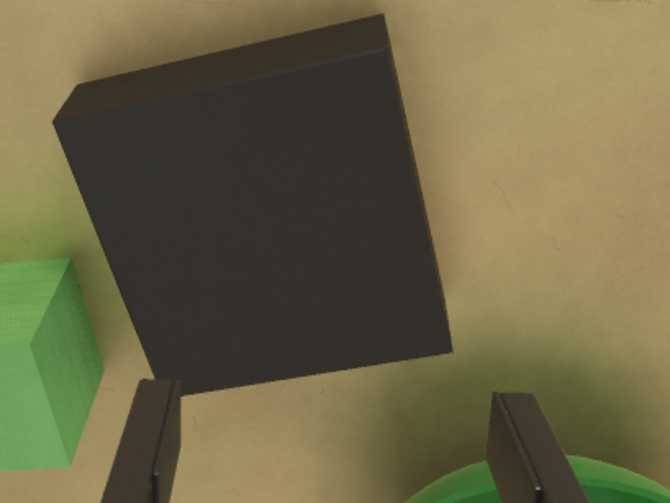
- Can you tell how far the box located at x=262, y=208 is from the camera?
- approximately 26.8cm
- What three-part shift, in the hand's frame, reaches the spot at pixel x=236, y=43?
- 2.2cm to the left / 3.9cm up / 14.5cm forward
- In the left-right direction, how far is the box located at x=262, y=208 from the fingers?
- 1.4cm to the left
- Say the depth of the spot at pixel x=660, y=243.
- approximately 29.6cm
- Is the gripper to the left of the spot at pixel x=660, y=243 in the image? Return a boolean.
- true
